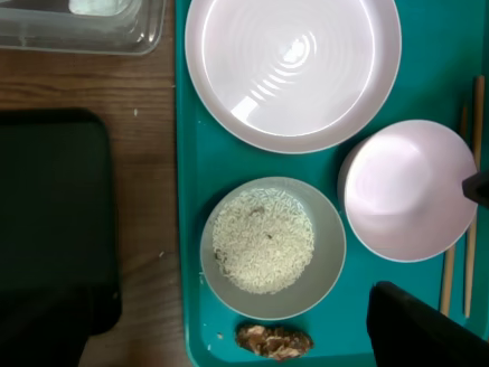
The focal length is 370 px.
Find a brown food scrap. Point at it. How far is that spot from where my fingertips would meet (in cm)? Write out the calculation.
Where the fingertips would meet: at (227, 295), depth ≈ 9.5 cm
Brown food scrap: at (279, 344), depth ≈ 33.1 cm
Ahead = object depth - fingertip depth = 33.1 - 9.5 = 23.6 cm
Right of the fingertips ≈ 4.5 cm
Down from the fingertips ≈ 12.9 cm
Total distance = √(ahead² + right² + down²) = √(23.6² + 4.5² + 12.9²) = 27.3 cm
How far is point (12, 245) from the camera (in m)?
0.32
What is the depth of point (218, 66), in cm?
31.5
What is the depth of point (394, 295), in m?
0.08
